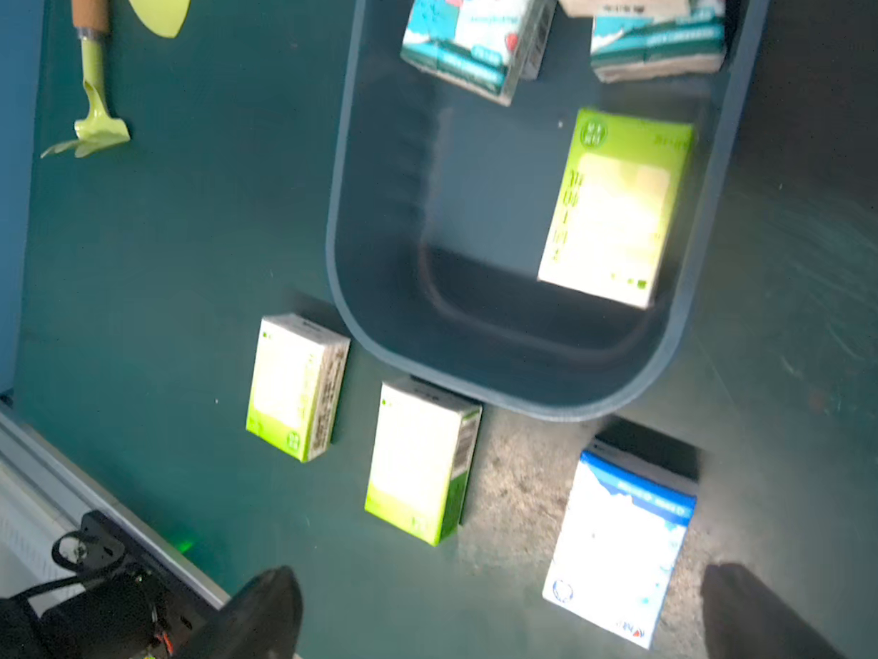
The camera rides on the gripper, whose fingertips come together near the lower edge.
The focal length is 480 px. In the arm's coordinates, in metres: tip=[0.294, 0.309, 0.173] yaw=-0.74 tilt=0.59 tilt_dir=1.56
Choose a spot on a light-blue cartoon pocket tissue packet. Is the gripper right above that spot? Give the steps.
Light-blue cartoon pocket tissue packet: pixel (476, 33)
Spot straight below the gripper: (622, 429)
Gap right in the image ≈ -0.055 m
Gap up in the image ≈ 0.166 m
Image right, in the arm's axes = (cos(yaw), sin(yaw)) = (cos(-0.74), sin(-0.74)) = (0.738, -0.674)
Image up, in the arm's axes = (-sin(yaw), cos(yaw)) = (0.674, 0.738)
Move = gap right · image right + gap up · image up = -0.055 · (0.738, -0.674) + 0.166 · (0.674, 0.738) = (0.071, 0.160) m
New position = tip + move = (0.294, 0.309) + (0.071, 0.160) = (0.365, 0.469) m
Length of the move = √(0.071² + 0.160²) = 0.175 m
Lined up (within 0.02 m)? 0.175 ≥ 0.02, so no
